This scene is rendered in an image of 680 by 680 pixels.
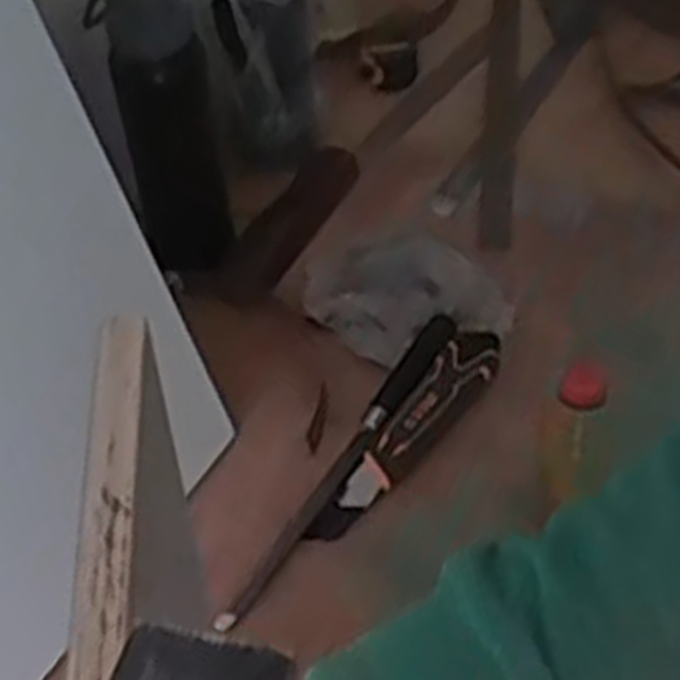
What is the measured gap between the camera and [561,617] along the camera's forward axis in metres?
0.332

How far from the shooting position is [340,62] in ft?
4.564

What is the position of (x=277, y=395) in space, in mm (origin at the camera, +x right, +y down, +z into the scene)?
(-51, 46, 1047)

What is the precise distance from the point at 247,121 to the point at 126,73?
0.186 meters

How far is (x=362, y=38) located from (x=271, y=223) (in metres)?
0.342

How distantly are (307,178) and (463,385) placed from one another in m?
0.308

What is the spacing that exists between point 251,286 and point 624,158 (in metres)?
0.373

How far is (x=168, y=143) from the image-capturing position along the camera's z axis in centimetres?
110.3

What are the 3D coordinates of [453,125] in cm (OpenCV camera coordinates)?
(11.7, -21.9, 133.5)

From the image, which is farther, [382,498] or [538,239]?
[538,239]

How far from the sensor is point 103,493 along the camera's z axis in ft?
1.625

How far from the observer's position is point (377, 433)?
100.5cm

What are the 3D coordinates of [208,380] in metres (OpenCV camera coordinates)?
(-0.103, 0.032, 0.994)

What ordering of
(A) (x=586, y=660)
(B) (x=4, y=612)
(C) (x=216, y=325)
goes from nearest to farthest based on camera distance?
(A) (x=586, y=660) < (B) (x=4, y=612) < (C) (x=216, y=325)

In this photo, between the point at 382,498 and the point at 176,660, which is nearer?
the point at 176,660

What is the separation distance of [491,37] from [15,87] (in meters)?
0.762

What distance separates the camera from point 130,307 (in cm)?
90.9

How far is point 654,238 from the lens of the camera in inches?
44.57

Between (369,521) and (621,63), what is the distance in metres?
0.654

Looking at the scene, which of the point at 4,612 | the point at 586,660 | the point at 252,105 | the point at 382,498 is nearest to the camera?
the point at 586,660

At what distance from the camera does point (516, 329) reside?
3.517ft

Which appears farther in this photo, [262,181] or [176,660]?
[262,181]

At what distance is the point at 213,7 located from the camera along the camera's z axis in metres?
1.178
